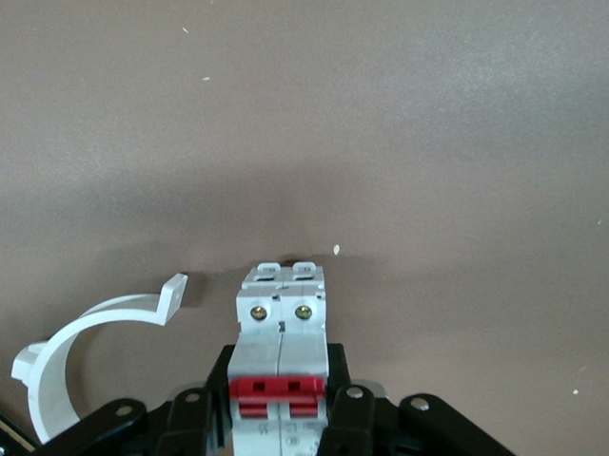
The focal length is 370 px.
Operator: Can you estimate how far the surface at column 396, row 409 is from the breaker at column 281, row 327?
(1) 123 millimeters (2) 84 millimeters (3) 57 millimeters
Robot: (3) 57 millimeters
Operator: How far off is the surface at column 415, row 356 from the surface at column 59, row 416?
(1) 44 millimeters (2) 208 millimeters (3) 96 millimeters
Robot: (2) 208 millimeters
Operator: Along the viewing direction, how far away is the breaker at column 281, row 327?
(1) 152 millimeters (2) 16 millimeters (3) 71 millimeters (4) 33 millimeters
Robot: (1) 152 millimeters
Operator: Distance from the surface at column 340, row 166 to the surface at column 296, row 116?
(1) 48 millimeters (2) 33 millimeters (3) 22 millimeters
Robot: (2) 33 millimeters
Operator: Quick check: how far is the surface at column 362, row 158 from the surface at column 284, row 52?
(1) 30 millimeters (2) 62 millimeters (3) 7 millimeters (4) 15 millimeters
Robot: (2) 62 millimeters
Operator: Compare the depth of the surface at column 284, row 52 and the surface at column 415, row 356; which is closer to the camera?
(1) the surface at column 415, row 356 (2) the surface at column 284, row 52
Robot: (2) the surface at column 284, row 52
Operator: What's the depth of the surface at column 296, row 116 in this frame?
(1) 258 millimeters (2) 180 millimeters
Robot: (2) 180 millimeters
